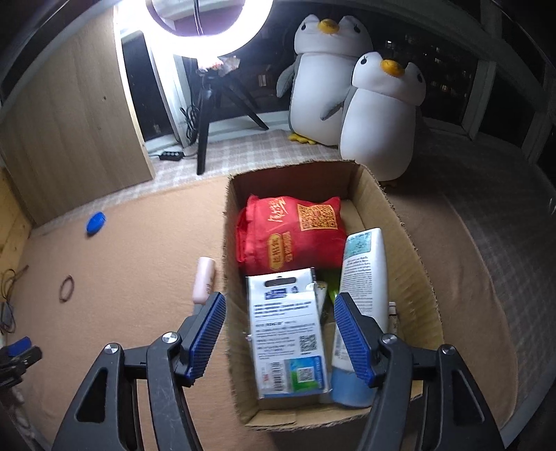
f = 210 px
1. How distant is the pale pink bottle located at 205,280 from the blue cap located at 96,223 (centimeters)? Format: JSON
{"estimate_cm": 29.7}
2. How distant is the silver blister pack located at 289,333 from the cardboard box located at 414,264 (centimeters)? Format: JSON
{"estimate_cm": 13.2}
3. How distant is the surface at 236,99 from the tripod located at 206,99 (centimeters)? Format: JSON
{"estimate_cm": 7.4}
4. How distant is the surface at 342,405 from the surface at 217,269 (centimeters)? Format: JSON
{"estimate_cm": 20.1}
